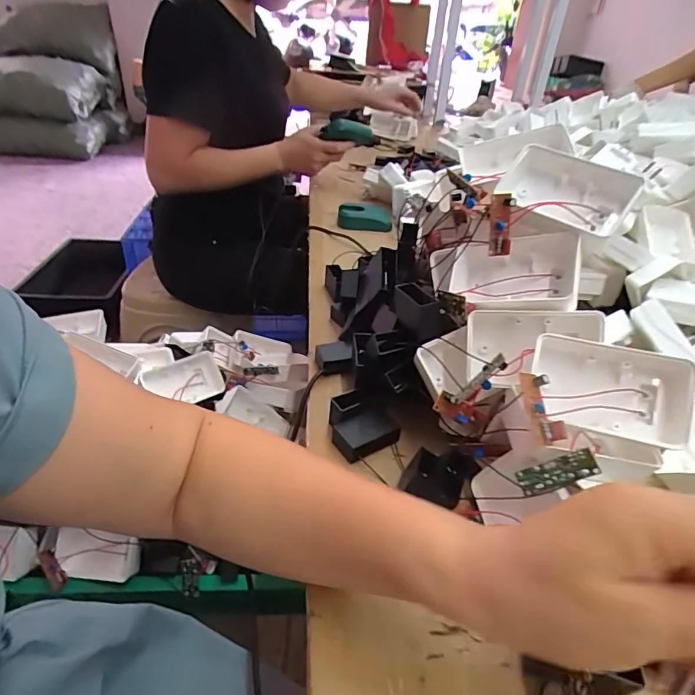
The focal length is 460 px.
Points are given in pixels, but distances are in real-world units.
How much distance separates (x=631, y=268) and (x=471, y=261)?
0.263 metres

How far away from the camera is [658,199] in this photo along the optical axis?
22.74 inches

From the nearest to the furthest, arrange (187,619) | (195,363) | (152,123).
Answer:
(187,619)
(195,363)
(152,123)

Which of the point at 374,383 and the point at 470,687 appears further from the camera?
the point at 374,383

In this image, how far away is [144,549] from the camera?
0.503m

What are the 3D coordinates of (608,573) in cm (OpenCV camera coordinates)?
(9.1, 7.8, 15.9)

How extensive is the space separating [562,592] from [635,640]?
0.024 m

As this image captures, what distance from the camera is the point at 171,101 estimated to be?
1.089 meters

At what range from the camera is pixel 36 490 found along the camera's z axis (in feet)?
0.751

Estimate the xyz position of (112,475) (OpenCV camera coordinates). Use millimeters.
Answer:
(-126, 69, 246)

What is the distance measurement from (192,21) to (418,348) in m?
0.909

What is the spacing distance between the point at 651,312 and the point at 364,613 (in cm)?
40.5

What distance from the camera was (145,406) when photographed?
249 mm

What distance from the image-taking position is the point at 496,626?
0.597 ft

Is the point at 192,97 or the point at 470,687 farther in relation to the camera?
the point at 192,97

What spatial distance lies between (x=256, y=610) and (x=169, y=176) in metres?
0.693

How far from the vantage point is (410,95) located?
123.9 cm

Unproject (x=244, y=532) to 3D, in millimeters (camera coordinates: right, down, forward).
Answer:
(-59, 106, 265)

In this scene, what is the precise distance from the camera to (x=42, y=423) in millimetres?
200

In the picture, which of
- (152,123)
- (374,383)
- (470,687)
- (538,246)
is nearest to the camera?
(470,687)

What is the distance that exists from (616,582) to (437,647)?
0.459 ft

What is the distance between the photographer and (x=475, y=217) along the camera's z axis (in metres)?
0.371

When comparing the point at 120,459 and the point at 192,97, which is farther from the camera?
the point at 192,97
